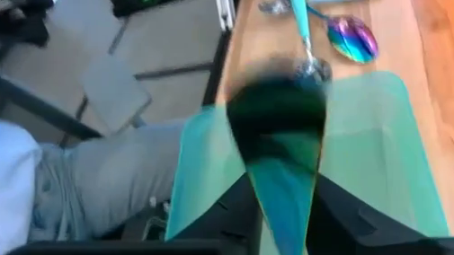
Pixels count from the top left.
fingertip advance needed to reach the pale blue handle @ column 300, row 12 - 294 millimeters.
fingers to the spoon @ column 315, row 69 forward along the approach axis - 237 millimeters.
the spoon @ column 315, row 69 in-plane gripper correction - Right 51 millimeters, up 6 millimeters.
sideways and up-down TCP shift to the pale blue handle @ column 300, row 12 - Right 40 millimeters, up 68 millimeters.
